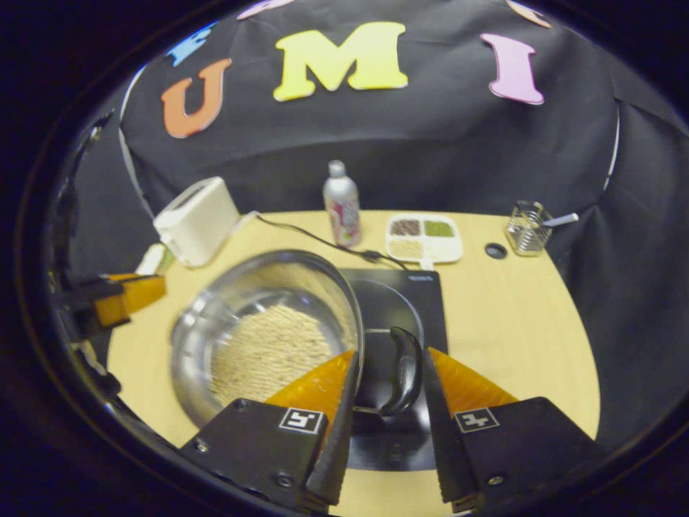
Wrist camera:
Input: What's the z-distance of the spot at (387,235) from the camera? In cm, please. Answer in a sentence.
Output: From where the picture was taken, the spot at (387,235) is about 50.0 centimetres away.
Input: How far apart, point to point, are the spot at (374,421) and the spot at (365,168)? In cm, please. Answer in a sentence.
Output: The distance of the spot at (374,421) from the spot at (365,168) is about 63.1 centimetres.
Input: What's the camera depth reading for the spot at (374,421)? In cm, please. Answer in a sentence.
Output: Measured from the camera, the spot at (374,421) is 18.3 centimetres away.
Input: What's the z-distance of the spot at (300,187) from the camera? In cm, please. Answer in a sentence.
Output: From where the picture was taken, the spot at (300,187) is about 66.5 centimetres away.
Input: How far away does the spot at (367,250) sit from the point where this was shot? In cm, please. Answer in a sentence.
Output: Seen from the camera, the spot at (367,250) lies at a depth of 46.4 centimetres.
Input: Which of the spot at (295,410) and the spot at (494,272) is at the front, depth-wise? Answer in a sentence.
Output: When the spot at (295,410) and the spot at (494,272) are compared by distance to the camera, the closer is the spot at (295,410).
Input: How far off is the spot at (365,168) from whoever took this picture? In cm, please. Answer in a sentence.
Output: Relative to the camera, the spot at (365,168) sits at a depth of 59.6 centimetres.
